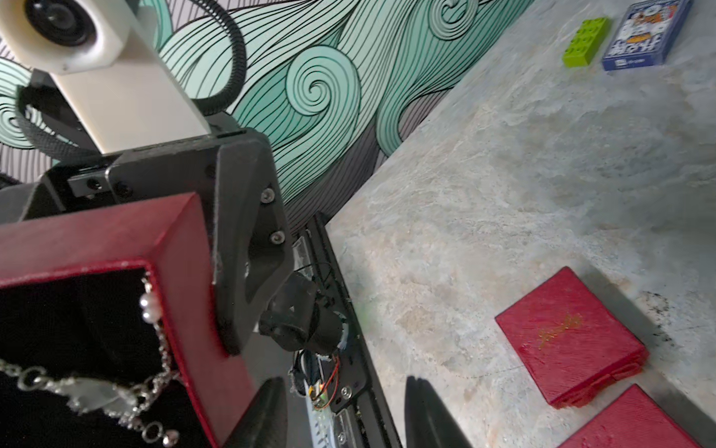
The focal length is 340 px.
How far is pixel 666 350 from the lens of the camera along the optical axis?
0.297m

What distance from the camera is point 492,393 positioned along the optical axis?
0.364m

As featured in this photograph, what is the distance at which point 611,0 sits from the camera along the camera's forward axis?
0.515m

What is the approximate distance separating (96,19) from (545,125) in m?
0.516

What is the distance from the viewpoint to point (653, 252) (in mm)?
333

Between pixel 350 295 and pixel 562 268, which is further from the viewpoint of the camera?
pixel 350 295

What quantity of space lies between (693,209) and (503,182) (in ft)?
0.620

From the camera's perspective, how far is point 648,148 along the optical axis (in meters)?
0.380

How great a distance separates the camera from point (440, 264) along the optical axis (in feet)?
1.580

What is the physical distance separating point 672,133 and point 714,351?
209 mm

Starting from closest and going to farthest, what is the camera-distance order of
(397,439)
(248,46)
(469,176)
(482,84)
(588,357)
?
(588,357) → (397,439) → (469,176) → (248,46) → (482,84)

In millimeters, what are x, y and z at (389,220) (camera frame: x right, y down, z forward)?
(54, -8, 598)

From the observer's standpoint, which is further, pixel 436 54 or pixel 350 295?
pixel 436 54

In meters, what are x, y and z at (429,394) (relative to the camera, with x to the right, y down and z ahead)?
(0.018, 0.039, 0.088)

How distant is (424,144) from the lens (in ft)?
2.091

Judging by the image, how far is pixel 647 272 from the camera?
329 millimetres

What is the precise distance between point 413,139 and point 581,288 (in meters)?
0.413
